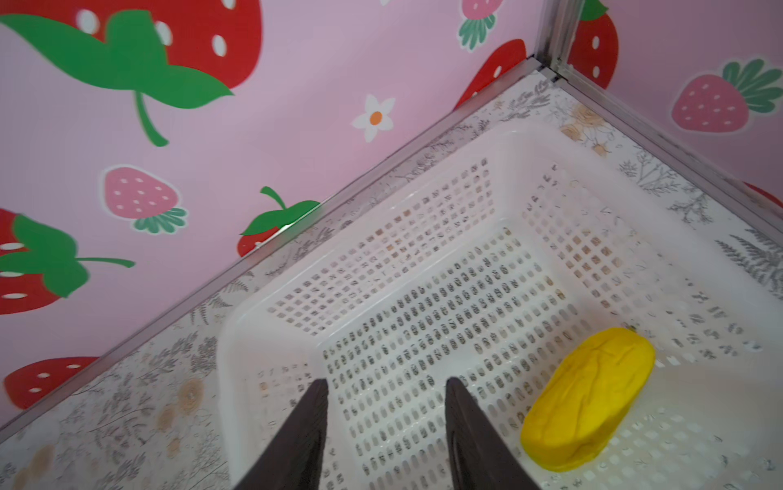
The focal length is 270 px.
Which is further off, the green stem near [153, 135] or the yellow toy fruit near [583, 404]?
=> green stem
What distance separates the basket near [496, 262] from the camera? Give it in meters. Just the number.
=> 0.307
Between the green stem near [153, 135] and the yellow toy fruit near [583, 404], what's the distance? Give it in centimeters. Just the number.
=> 43.5
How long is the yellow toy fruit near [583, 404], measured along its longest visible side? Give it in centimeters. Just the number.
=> 12.3
